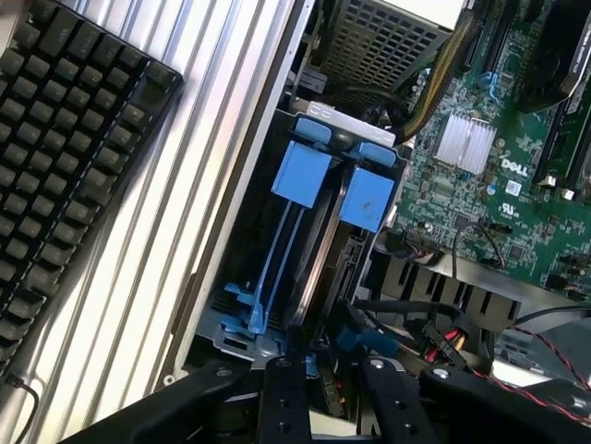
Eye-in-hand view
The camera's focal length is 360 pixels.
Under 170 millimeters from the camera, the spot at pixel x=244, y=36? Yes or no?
no
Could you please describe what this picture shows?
It shows a top-down view of an open computer with blue plastic parts, a green circuit board and cables, beside a dark keyboard on a ridged metal surface, with a black gripper at the bottom edge.
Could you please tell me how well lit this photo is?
Mostly bright, with some dark areas
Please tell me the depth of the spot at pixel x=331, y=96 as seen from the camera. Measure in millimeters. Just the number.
240
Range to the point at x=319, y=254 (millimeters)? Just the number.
183
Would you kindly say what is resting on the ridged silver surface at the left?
A dark keyboard is resting on the ridged silver surface.
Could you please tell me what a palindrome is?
A palindrome is a word or phrase that reads the same forwards and backwards, such as "level".
